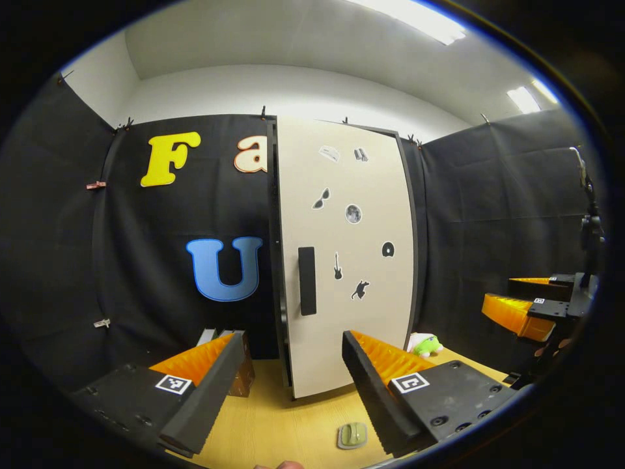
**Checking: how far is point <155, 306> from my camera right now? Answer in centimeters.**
Roughly 65.5 cm from the viewpoint.

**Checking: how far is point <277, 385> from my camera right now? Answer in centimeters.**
About 56.7 cm from the camera.

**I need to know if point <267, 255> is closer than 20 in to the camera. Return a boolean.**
False

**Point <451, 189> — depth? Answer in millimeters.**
That's 1116 mm.

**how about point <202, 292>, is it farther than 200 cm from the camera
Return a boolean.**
False

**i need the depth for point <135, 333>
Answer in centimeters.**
Estimated at 57.8 cm.

